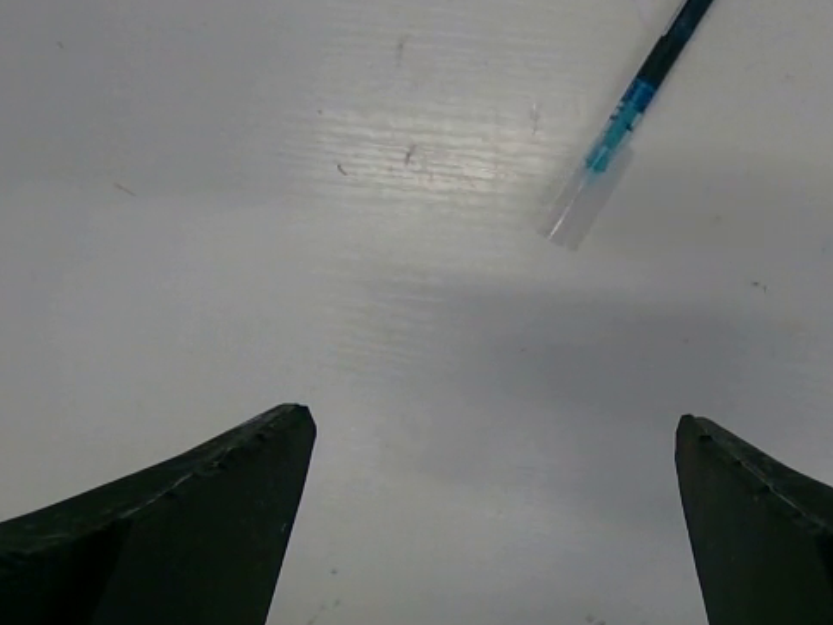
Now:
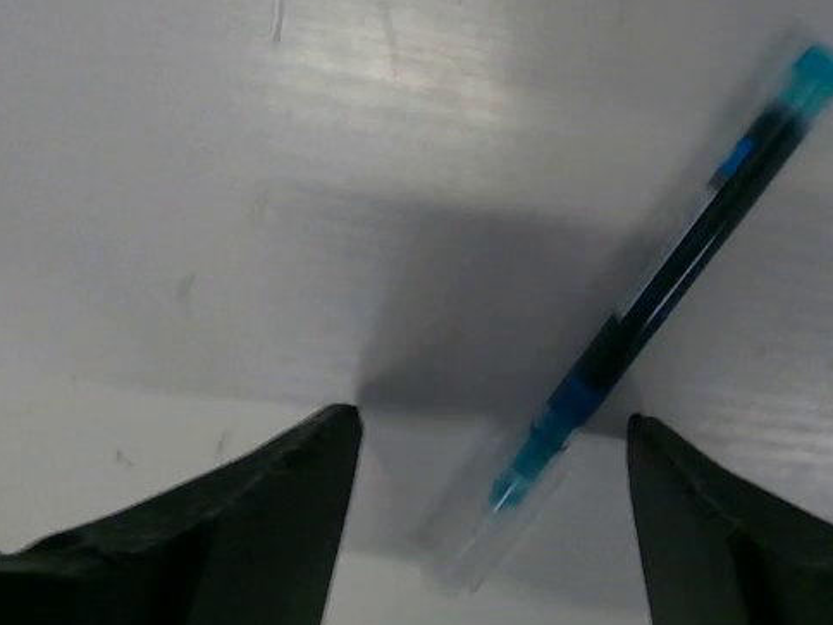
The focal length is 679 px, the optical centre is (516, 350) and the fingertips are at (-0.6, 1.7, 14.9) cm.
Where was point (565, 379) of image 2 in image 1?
[632, 82]
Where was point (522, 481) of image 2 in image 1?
[607, 149]
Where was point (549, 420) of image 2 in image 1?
[623, 109]
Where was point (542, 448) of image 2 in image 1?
[619, 128]
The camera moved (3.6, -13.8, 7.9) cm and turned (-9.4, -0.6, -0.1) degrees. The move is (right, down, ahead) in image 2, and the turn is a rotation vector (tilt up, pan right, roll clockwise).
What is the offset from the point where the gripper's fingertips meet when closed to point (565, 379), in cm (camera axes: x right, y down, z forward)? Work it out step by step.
Match in image 1: (632, 82)
Lens distortion: small
With the camera's turn undone = (632, 82) rotated by (9.4, 0.6, 0.1) degrees = (650, -57)
Disparity in y = -57 - 379 = -436 px
Pixels from centre = -57 - 350 = -407 px
Depth = (focal length * move down - pixels from centre * move ahead) / disparity = (679 * (-13.8) - (-407) * 7.9) / (-436) = (-9370.2 - (-3215.3)) / (-436) = -6154.9 / (-436) = 14.1 cm
Right of the camera = (x - centre x) * depth / focal length = (565 - 516) * 14.1 / 679 = 1.0 cm
Down from the camera = (y - centre y) * depth / focal length = (379 - 350) * 14.1 / 679 = 0.6 cm
From the fingertips = (right, down, depth) - fingertips = (1.0, 0.6, 14.1) - (-0.6, 1.7, 14.9) = (1.6, -1.1, -0.8) cm
Is that point where the fingertips would close? maybe
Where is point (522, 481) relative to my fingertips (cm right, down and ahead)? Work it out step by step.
Match in image 1: (607, 149)
Lens distortion: small
With the camera's turn undone = (607, 149) rotated by (9.4, 0.6, 0.1) degrees = (621, 20)
Disparity in y = 20 - 481 = -461 px
Pixels from centre = 20 - 350 = -330 px
Depth = (focal length * move down - pixels from centre * move ahead) / disparity = (679 * (-13.8) - (-330) * 7.9) / (-461) = (-9370.2 - (-2607)) / (-461) = -6763.2 / (-461) = 14.7 cm
Right of the camera = (x - centre x) * depth / focal length = (522 - 516) * 14.7 / 679 = 0.1 cm
Down from the camera = (y - centre y) * depth / focal length = (481 - 350) * 14.7 / 679 = 2.8 cm
From the fingertips = (right, down, depth) - fingertips = (0.1, 2.8, 14.7) - (-0.6, 1.7, 14.9) = (0.7, 1.1, -0.2) cm
Is that point where the fingertips would close? yes
